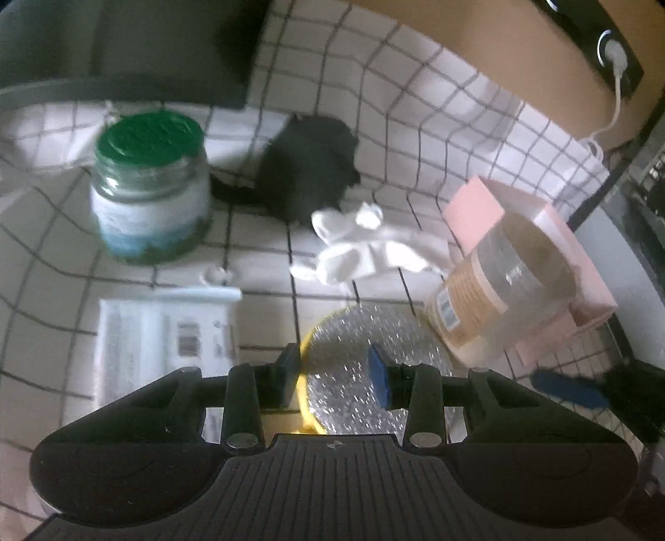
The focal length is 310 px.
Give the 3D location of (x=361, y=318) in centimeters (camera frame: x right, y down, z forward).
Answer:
(1.7, 2.7, 19.5)

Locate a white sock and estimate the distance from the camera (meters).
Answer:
(366, 250), 0.227 meters

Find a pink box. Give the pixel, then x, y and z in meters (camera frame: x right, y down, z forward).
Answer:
(475, 214), at (0.149, -0.065, 0.302)

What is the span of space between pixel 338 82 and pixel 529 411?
0.295m

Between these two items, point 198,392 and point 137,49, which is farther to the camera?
point 137,49

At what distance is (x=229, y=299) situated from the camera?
174 millimetres

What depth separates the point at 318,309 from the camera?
0.209 m

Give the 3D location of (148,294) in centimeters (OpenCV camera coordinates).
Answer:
(-11.6, 1.2, 16.9)

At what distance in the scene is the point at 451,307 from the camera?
202 millimetres

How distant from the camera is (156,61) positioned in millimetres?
131

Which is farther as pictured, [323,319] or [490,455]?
[323,319]

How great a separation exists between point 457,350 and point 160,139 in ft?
0.761

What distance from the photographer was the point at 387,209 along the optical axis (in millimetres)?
311

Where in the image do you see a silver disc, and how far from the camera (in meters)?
(343,364), 0.171 meters

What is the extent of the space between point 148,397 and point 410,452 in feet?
0.224

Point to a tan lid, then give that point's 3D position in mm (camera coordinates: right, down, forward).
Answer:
(503, 283), at (99, 5, 163)

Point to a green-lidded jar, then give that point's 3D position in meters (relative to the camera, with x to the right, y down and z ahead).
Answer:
(152, 187), at (-0.093, -0.045, 0.135)

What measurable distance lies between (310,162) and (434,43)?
17.7 cm

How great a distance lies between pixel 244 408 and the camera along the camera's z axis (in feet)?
0.237

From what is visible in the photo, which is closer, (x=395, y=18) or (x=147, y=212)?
(x=147, y=212)

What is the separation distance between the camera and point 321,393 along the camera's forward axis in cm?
15.7

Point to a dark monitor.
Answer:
(125, 42)

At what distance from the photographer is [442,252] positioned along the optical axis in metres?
0.281
